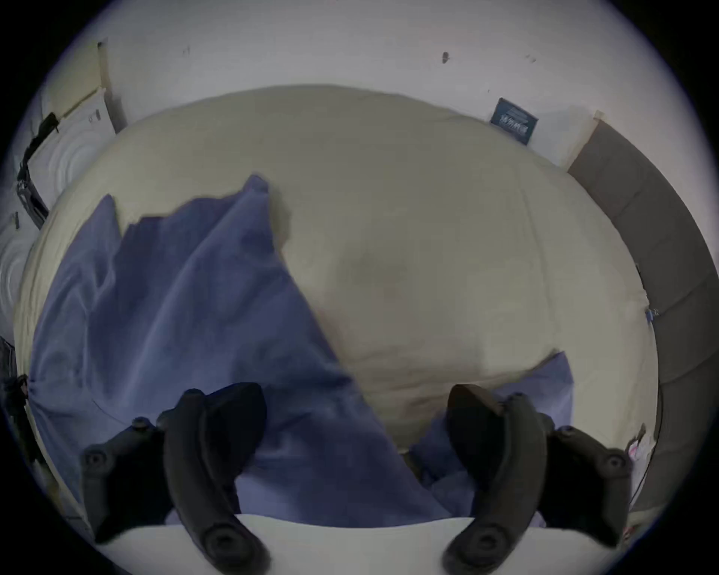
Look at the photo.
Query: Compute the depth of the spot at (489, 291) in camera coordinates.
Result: Estimated at 13.5 centimetres.
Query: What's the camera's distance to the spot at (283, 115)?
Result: It's about 25.9 centimetres away.
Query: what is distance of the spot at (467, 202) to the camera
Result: 18.2 centimetres from the camera.
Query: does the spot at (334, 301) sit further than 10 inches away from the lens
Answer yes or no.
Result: No.
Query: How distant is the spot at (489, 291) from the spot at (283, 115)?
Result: Approximately 38.2 centimetres.
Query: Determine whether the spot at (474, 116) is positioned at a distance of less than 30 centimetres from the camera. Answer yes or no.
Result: No.
